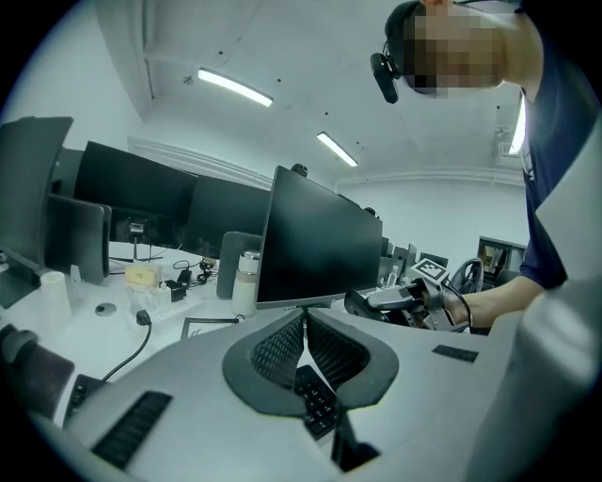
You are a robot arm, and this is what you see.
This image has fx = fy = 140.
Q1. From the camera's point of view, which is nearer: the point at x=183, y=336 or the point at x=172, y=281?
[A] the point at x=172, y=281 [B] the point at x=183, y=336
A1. [B]

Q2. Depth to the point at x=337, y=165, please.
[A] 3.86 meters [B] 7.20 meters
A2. [A]

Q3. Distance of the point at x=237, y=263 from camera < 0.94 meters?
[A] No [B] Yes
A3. [B]

